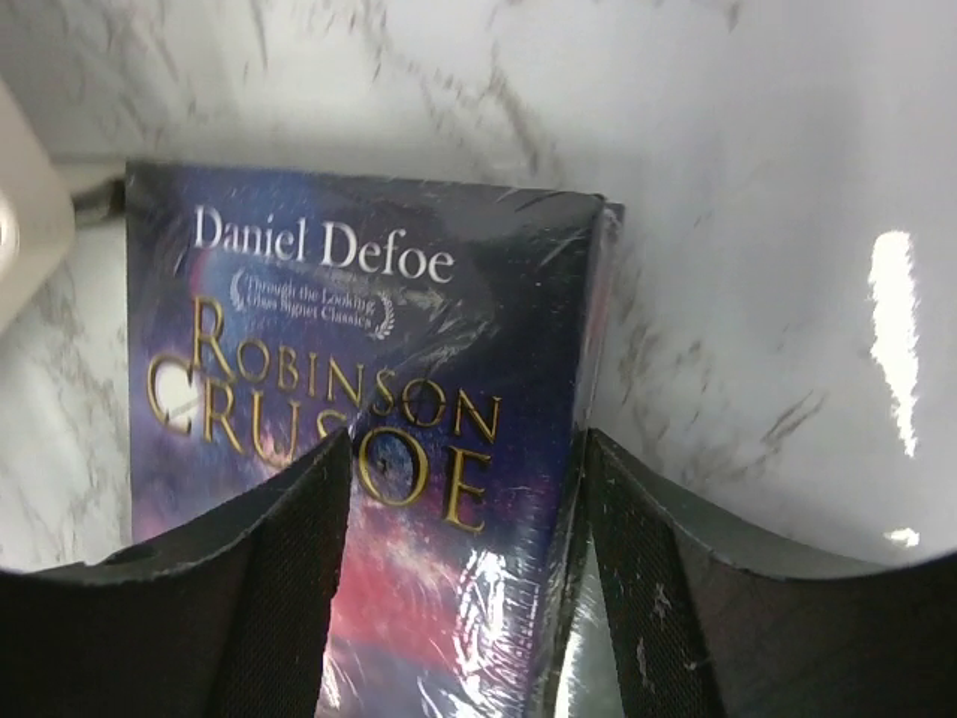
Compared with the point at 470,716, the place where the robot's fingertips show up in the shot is higher.
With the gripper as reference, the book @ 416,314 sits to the left.
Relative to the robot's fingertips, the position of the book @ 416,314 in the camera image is higher.
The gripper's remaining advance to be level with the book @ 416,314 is 0.5 centimeters.
